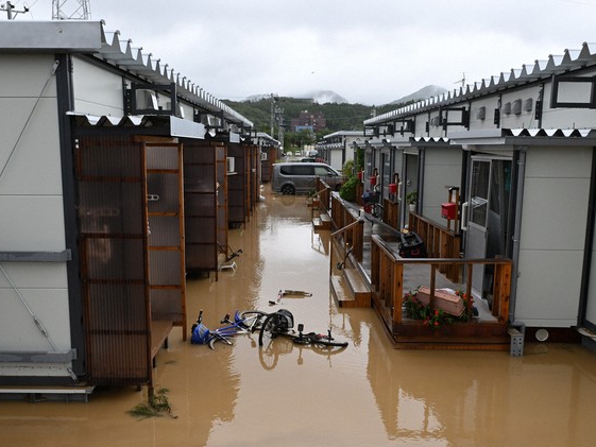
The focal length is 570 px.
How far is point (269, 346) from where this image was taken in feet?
22.6

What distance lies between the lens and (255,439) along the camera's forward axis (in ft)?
15.1

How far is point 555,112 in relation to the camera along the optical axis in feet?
26.9

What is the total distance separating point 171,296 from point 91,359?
1.85 m

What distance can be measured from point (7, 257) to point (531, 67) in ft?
24.6

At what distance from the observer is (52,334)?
5146 millimetres

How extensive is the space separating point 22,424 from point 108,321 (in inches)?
44.1

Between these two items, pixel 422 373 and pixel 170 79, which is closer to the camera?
pixel 422 373

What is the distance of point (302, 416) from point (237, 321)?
8.78 feet

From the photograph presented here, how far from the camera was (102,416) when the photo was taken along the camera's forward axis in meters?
4.96

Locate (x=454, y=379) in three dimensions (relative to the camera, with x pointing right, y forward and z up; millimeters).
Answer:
(1628, 5961, -1632)

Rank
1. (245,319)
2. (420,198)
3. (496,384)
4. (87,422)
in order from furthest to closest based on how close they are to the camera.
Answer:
(420,198)
(245,319)
(496,384)
(87,422)

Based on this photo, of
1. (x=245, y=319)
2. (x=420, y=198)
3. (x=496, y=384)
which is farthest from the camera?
(x=420, y=198)

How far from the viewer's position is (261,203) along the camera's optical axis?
78.5 feet

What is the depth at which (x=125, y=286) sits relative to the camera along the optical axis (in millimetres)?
5111

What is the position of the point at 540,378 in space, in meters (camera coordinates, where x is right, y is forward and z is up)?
(2.54, 6.03, -1.63)

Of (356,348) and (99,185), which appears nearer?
(99,185)

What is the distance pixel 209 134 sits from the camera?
979 centimetres

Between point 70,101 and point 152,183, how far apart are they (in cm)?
227

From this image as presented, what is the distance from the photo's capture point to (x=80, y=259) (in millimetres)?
5067

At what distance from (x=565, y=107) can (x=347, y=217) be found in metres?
6.91

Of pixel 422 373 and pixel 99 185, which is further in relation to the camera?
pixel 422 373

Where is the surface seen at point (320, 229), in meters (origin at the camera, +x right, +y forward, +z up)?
(0.63, 16.38, -0.19)
